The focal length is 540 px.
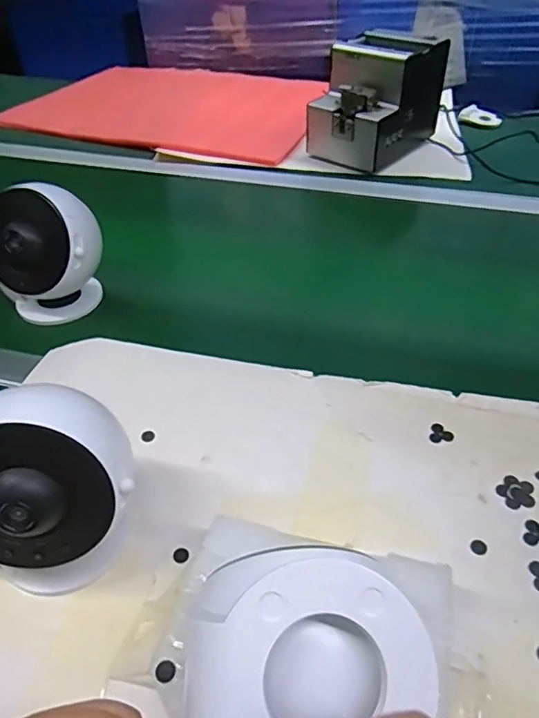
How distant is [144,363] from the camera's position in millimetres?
491

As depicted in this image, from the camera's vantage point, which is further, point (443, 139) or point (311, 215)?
point (311, 215)

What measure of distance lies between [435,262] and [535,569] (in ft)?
3.712

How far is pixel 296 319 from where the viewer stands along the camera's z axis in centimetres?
146.6

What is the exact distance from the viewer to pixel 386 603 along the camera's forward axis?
21.2cm

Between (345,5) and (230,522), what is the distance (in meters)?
1.060

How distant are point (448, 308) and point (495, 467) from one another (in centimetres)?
108.5

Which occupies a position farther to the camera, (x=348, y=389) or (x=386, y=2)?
(x=386, y=2)

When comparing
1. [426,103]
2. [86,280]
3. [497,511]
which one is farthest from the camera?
[426,103]

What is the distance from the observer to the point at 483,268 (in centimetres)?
136.5

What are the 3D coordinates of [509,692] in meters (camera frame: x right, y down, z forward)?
(0.133, 0.184, 0.296)

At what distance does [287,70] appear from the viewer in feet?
3.716

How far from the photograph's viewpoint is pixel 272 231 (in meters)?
1.346

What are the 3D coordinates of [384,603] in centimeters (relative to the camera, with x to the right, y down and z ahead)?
(4.5, 9.7, 21.2)

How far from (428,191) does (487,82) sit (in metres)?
0.453

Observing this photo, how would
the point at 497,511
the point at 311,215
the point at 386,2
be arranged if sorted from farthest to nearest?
the point at 311,215 → the point at 386,2 → the point at 497,511

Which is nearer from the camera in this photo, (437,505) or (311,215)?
(437,505)

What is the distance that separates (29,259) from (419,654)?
0.457 m

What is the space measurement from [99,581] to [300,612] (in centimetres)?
18.9

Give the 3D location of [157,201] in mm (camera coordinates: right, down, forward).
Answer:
(-258, -363, 1238)

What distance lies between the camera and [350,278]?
1.415 meters

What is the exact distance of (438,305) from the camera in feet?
4.675

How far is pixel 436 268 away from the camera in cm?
138.8
